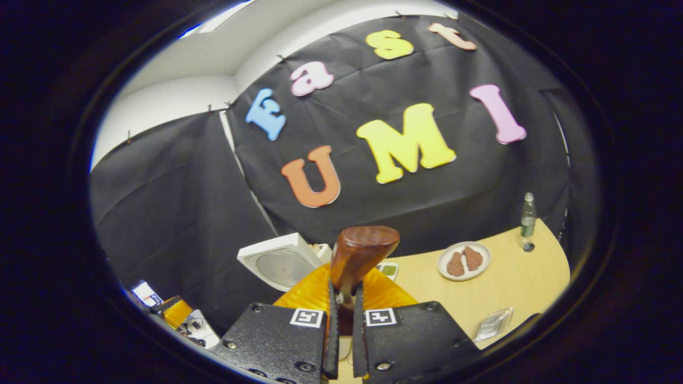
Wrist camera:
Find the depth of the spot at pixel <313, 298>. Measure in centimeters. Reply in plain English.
8.4 centimeters from the camera.
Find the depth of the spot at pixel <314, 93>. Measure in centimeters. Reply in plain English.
72.7 centimeters from the camera.
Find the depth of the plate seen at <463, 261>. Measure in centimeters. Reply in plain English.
47.4 centimeters from the camera.
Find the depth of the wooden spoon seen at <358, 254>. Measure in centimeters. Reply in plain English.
7.6 centimeters from the camera.
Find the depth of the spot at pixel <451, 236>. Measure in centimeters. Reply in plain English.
65.4 centimeters from the camera.
